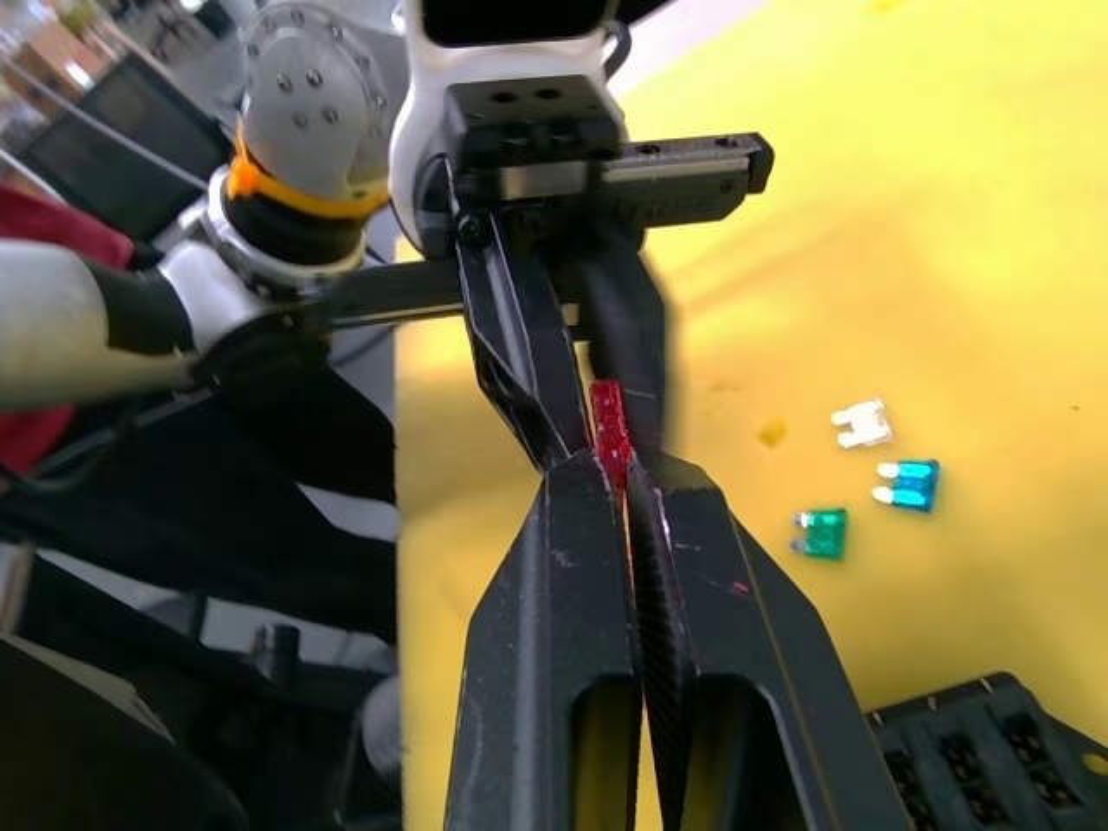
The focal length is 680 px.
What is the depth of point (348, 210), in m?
0.271
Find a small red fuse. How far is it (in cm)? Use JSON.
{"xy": [608, 435], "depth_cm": 9.6}
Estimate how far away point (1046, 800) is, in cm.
15.3
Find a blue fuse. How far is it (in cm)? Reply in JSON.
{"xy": [911, 483], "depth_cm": 22.6}
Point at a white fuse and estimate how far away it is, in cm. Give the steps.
Location: (859, 421)
Opposite edges: (839, 430), (886, 419)
Size in pixels = √((886 − 839)² + (430 − 419)²) = 48 px
True size ≈ 1.7 cm
Distance = focal length × true size / size in pixels = 680 × 1.7 / 48 = 24.1 cm
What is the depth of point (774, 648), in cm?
6.1
